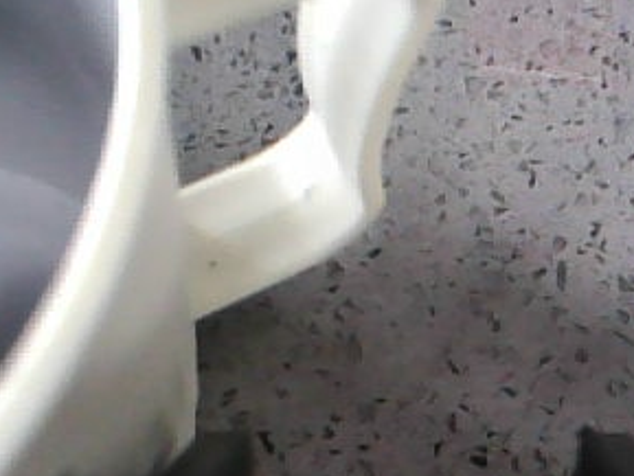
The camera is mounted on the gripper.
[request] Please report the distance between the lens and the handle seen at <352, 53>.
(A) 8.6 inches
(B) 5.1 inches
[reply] (B)
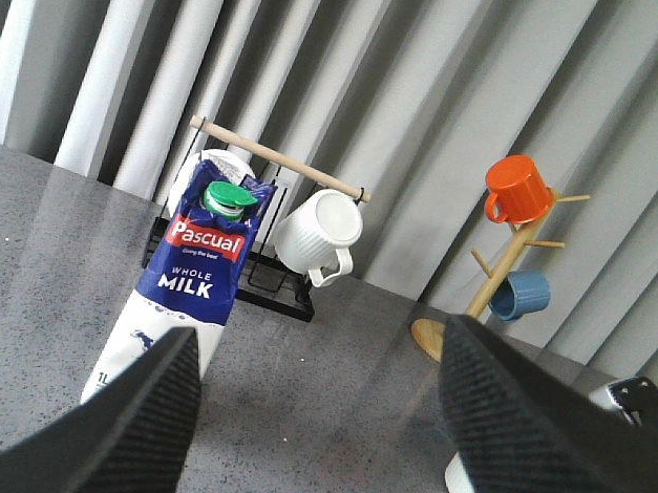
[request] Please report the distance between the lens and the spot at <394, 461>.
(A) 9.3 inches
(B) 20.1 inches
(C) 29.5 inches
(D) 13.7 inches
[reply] (B)
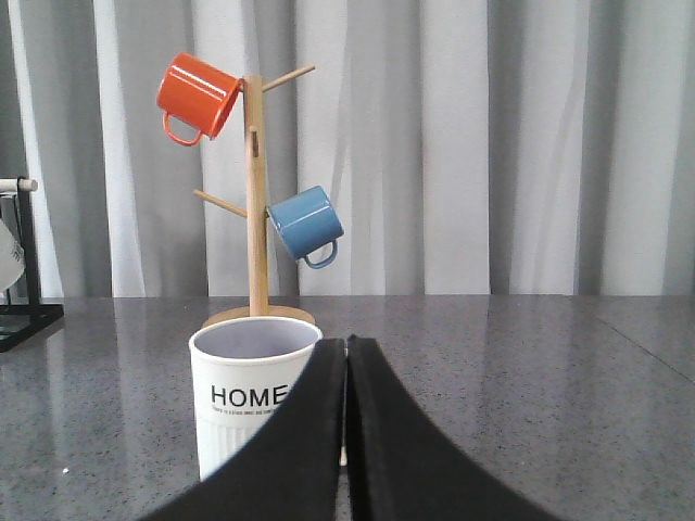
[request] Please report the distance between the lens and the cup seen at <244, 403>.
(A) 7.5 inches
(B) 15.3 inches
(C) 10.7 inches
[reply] (C)
